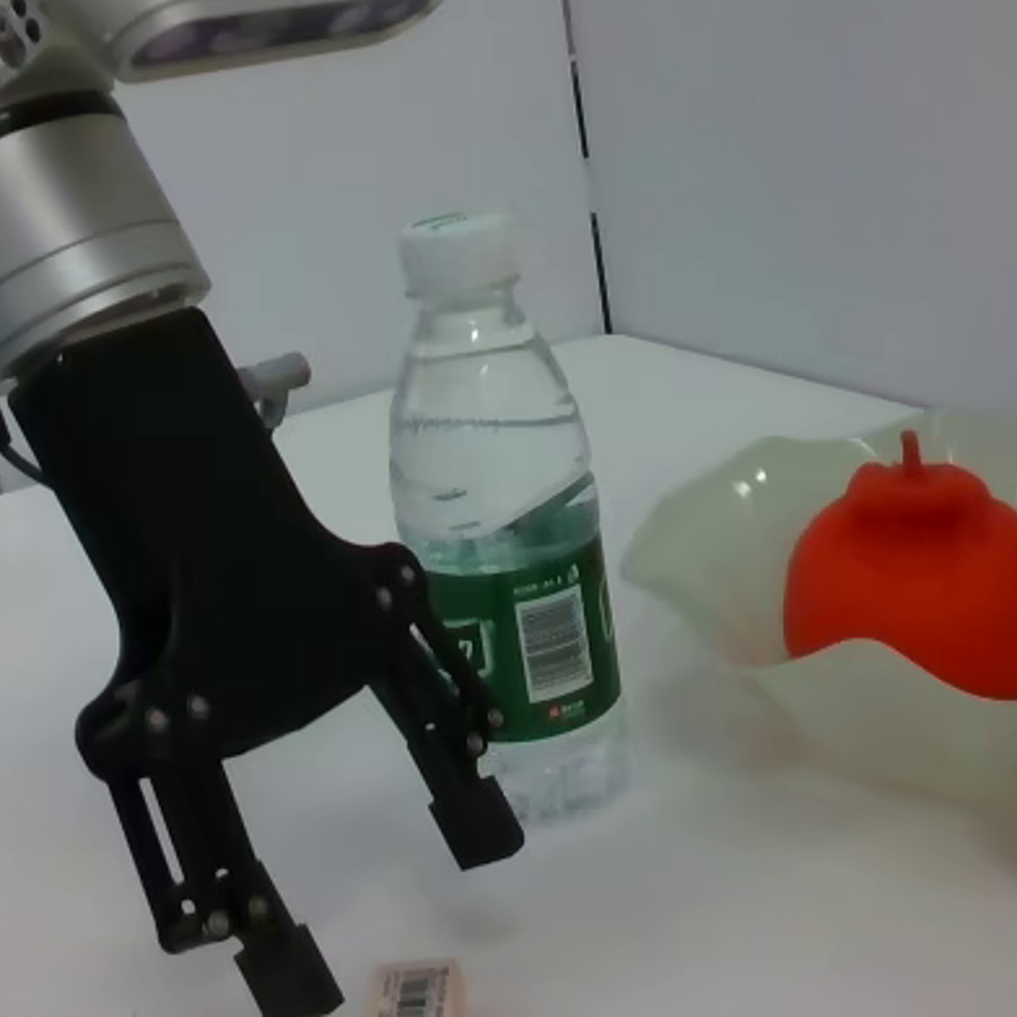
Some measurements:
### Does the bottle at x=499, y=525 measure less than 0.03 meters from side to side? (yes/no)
No

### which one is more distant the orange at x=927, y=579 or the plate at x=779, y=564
The plate

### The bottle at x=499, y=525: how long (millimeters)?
Around 179 millimeters

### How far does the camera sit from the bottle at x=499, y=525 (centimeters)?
Around 43.8 centimeters

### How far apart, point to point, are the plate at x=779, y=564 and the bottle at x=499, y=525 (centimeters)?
Around 15.6 centimeters

